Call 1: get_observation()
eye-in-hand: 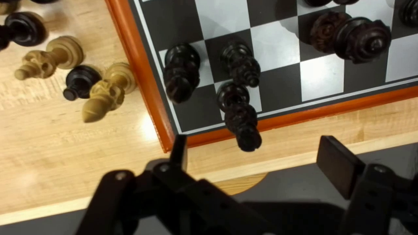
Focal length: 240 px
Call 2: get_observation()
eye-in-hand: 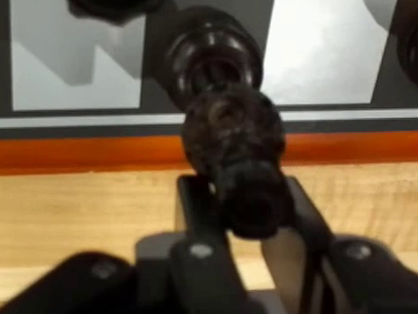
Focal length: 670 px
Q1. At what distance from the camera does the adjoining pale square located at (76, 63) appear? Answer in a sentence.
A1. Along the camera's viewing axis, the adjoining pale square located at (76, 63) is 198 millimeters out.

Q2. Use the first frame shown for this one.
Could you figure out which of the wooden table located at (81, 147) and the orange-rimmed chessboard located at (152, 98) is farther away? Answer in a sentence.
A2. Comparing how far the wooden table located at (81, 147) and the orange-rimmed chessboard located at (152, 98) are from the camera, the farther is the wooden table.

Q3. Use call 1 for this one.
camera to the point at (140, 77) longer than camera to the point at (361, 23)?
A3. yes

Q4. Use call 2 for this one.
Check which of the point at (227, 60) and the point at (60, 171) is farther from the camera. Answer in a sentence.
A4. Of the pair the point at (227, 60) and the point at (60, 171), the one farther out is the point at (60, 171).

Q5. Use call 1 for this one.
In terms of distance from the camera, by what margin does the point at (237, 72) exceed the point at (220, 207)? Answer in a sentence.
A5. The range offset of the point at (237, 72) beyond the point at (220, 207) is 79 millimeters.

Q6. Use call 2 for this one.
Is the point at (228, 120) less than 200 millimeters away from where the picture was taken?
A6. yes

